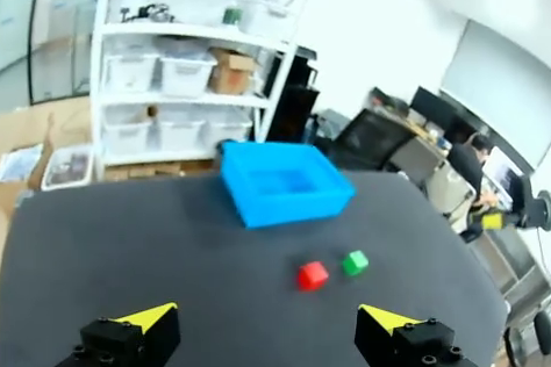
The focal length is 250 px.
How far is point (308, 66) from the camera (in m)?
1.654
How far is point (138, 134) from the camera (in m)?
1.251
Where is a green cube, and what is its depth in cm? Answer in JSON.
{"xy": [356, 261], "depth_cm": 39.3}
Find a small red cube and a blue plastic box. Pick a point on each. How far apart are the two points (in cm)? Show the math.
Small red cube: at (312, 275), depth ≈ 34.2 cm
Blue plastic box: at (278, 182), depth ≈ 53.1 cm
Gap in the image plane ≈ 16.5 cm
Depth gap = 53.1 − 34.2 = 18.9 cm
Total distance = √(gap in the image plane² + depth gap²) = √(16.5² + 18.9²) = 25.1 cm
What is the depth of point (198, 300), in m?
0.290
